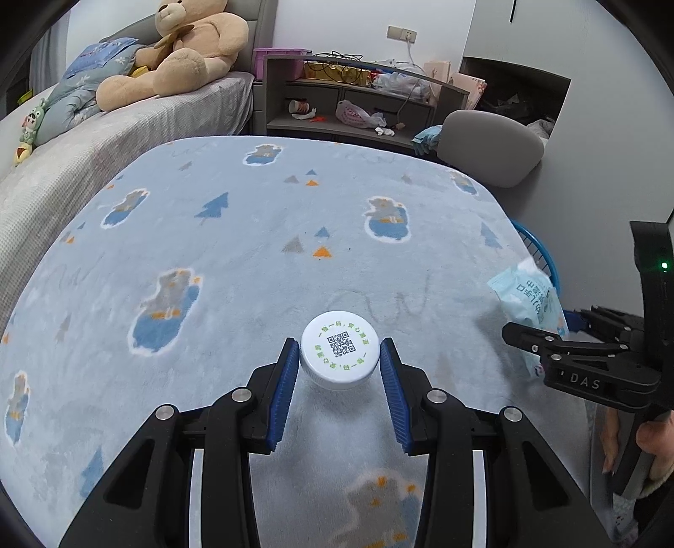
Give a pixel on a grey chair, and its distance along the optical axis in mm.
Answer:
[491,147], 549 mm

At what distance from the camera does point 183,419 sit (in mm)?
67

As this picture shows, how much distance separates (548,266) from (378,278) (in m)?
0.61

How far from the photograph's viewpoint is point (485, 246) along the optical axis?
28.6 centimetres

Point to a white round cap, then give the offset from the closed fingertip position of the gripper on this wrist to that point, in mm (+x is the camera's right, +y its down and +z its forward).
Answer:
(339, 355), offset (1, -4, -14)

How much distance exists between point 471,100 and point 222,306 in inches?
58.63

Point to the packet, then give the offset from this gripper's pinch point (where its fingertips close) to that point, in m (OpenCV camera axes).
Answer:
[528, 299], offset (0.146, -0.026, 0.030)

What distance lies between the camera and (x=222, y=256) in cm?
21.6

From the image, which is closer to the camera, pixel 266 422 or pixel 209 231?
pixel 266 422

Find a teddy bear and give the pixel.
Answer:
(185, 51)

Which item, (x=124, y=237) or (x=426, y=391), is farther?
(x=124, y=237)

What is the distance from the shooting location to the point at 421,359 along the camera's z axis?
180 mm

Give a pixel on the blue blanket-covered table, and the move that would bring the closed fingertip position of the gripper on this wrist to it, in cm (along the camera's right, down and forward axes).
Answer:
(253, 236), offset (-8.2, -8.4, 10.6)

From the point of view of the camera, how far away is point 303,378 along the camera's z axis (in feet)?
0.53

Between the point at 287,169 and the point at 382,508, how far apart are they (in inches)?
15.00

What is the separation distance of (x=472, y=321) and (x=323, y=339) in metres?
0.15

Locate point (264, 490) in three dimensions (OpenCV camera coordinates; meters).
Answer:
(-0.042, 0.117, 0.111)

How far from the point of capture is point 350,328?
0.407 feet

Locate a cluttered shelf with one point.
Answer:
(350, 100)

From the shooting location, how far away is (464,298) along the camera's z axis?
0.23 metres

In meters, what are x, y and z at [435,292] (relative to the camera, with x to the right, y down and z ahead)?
(0.088, 0.004, 0.224)

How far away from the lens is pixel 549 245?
0.57m

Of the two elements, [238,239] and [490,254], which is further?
[490,254]
